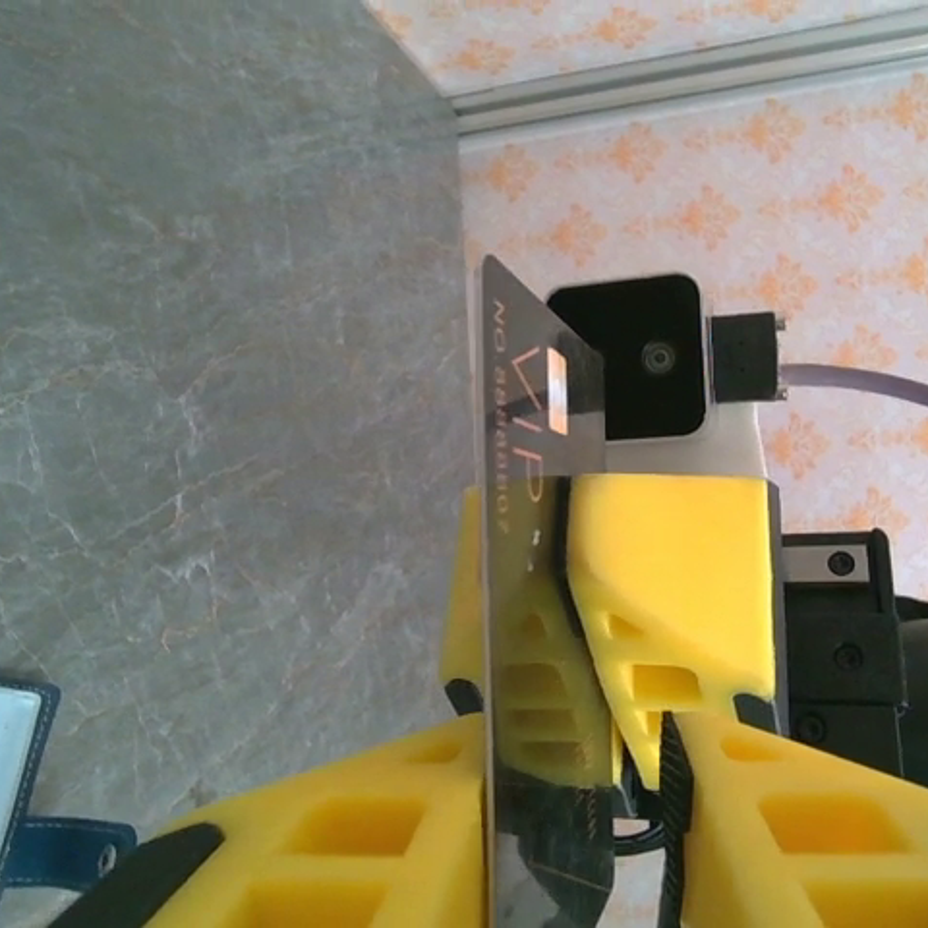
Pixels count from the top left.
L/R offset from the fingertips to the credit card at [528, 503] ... 0.007 m to the left.
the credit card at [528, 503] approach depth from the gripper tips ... 0.010 m.
